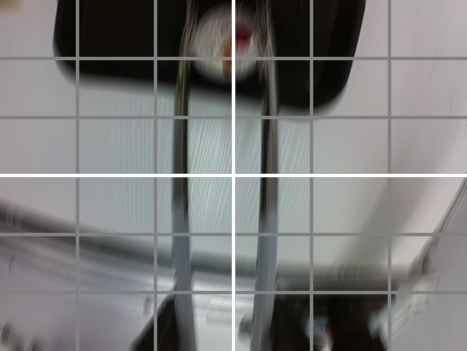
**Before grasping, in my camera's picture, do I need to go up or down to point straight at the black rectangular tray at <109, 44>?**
up

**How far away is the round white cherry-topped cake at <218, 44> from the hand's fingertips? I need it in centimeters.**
15.3cm

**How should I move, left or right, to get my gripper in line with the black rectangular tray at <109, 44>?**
left

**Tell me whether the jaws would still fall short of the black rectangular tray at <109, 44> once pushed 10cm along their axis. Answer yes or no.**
yes

